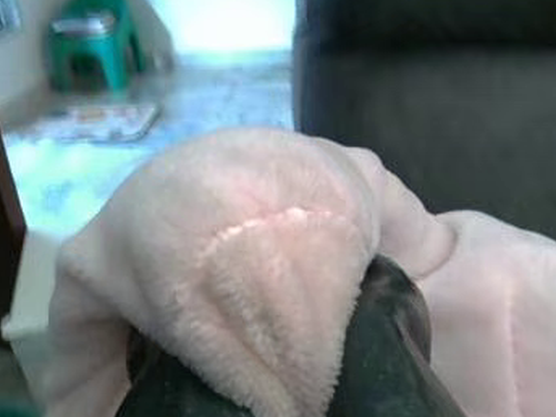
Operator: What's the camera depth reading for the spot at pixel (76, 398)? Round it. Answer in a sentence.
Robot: It's roughly 4 inches from the lens.
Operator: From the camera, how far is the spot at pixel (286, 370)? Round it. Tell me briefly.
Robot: Depth: 2 inches.
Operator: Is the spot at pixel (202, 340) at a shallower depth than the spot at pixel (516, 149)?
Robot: yep
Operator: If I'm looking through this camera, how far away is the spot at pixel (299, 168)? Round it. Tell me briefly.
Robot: Close to 3 inches.
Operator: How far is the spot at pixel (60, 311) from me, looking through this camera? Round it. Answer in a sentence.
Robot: Its depth is about 4 inches.
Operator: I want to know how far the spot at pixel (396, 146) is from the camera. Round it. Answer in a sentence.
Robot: The camera is 26 inches from the spot at pixel (396, 146).
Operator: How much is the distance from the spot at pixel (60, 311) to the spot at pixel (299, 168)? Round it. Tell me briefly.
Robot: About 2 inches.
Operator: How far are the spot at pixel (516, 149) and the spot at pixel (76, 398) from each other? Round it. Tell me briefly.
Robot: Approximately 24 inches.
